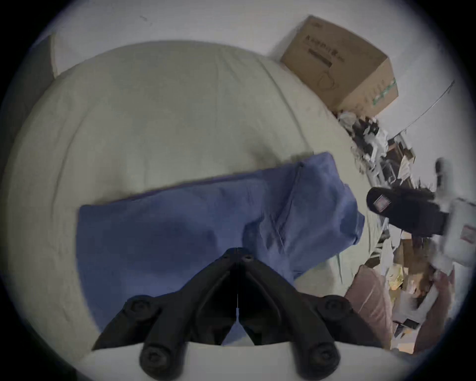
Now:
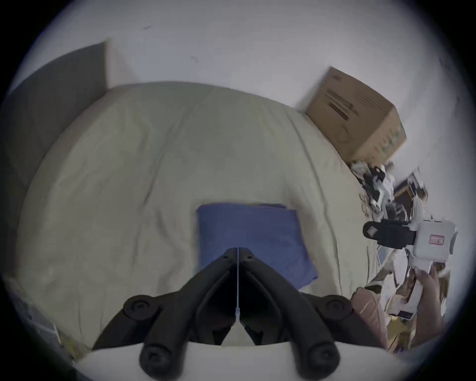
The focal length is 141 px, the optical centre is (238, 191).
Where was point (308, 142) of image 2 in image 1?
[284, 85]
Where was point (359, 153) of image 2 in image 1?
[345, 102]
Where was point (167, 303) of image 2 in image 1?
on the gripper
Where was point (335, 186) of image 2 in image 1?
[323, 136]
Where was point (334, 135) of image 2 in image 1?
[316, 83]
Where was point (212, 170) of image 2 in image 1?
[133, 124]
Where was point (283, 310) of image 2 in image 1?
on the gripper
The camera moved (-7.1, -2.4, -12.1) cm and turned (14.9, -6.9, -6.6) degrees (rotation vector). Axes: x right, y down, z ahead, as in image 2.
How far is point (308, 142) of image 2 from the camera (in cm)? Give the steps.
In image 1: (284, 85)
Lens distortion: too large to triangulate
Depth by eye ≈ 61.0 cm
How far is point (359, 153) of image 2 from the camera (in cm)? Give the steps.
In image 1: (345, 102)
Lens distortion: too large to triangulate
Depth by eye ≈ 61.5 cm
